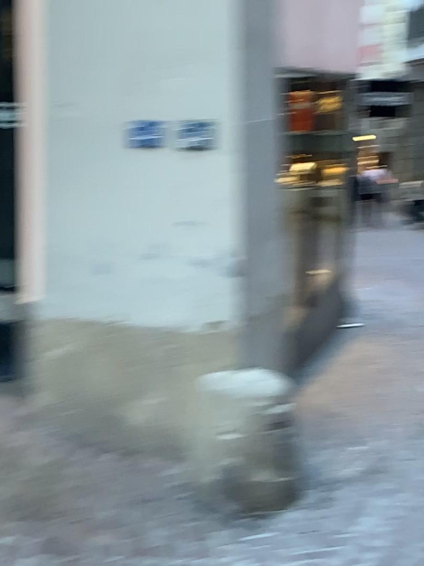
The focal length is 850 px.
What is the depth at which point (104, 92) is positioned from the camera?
3665 millimetres

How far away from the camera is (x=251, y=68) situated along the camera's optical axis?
3487 mm

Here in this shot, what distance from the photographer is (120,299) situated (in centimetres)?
381

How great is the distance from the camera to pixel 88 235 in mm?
3812

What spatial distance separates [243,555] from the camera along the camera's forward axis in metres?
3.19

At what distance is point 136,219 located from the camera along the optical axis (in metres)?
3.73

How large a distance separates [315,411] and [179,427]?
1390 mm

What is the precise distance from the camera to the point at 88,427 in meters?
3.92

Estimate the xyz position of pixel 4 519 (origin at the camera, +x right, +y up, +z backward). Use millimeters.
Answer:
(-765, -864, -3258)

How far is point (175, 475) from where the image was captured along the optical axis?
365 cm

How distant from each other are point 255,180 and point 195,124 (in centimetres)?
35

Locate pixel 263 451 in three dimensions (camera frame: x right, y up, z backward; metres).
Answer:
(0.21, -0.68, -3.55)

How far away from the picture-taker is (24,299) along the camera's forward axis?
4.12 m

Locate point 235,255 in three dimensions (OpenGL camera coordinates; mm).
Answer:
(102, 117, -3647)
